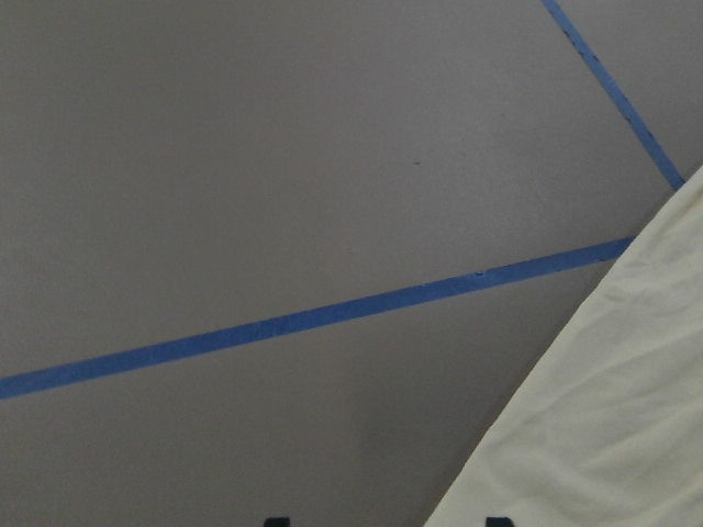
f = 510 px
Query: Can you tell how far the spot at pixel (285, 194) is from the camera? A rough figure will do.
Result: Approx. 28 cm.
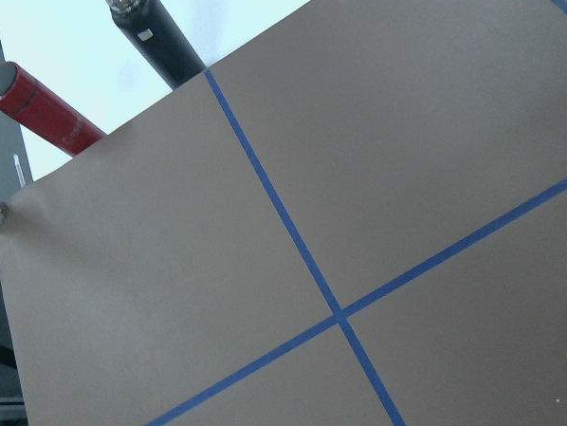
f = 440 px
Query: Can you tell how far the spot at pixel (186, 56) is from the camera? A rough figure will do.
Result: Approx. 69 cm.
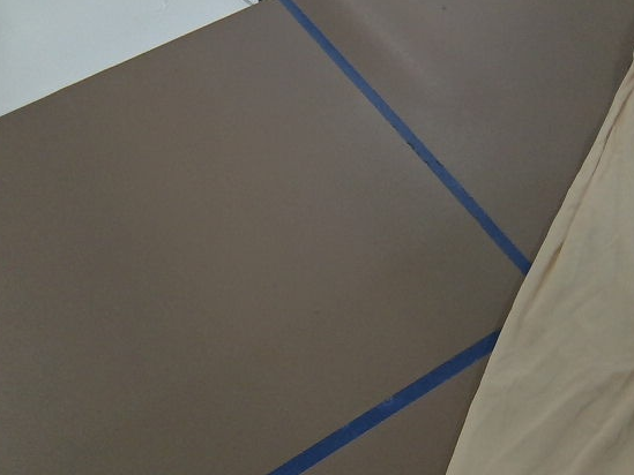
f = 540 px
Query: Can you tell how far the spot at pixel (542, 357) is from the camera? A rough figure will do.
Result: Approx. 35 cm.
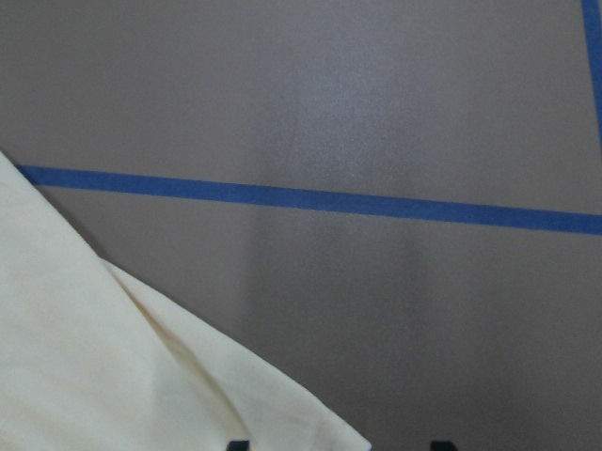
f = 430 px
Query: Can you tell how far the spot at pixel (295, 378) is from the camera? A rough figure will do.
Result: Approx. 18 cm.
